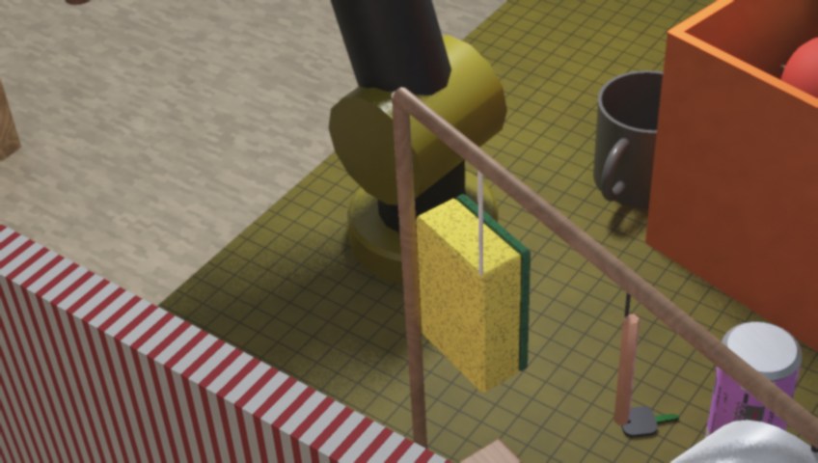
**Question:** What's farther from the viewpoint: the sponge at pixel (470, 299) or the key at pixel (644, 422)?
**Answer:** The key

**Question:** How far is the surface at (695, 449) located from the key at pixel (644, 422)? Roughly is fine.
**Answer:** Around 45 centimeters

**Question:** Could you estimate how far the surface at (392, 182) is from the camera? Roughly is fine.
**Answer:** Around 106 centimeters

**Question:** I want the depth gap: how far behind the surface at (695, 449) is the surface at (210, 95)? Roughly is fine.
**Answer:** Around 185 centimeters

